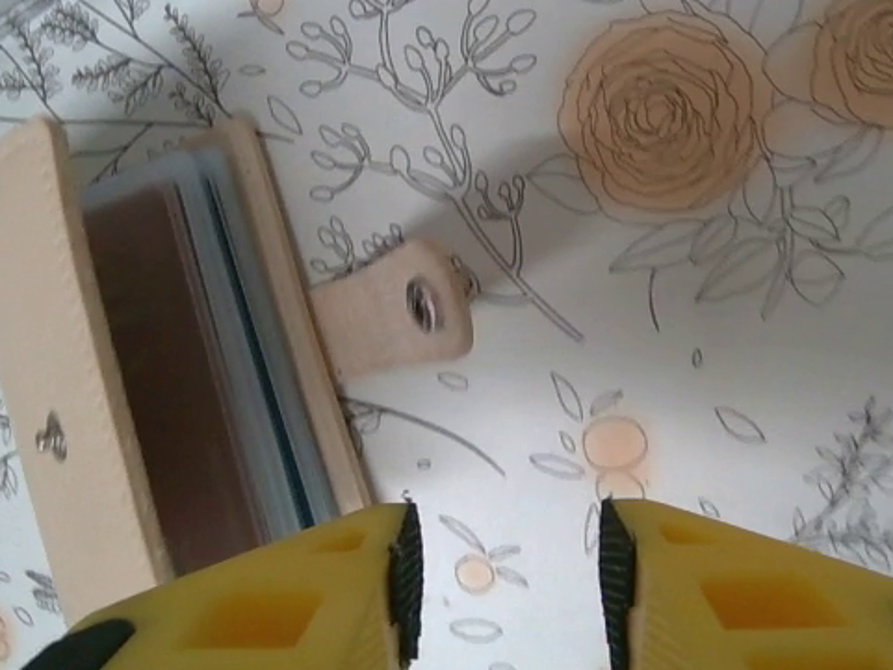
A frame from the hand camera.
Prompt: How far left or right should I steer the arm to line up with the holder located at (80,370)?
Response: 6.9cm left or so.

Prompt: Suppose you drive the end effector forward by 4.6cm. Would you still come up short of the holder located at (80,370)?
Response: Nope.

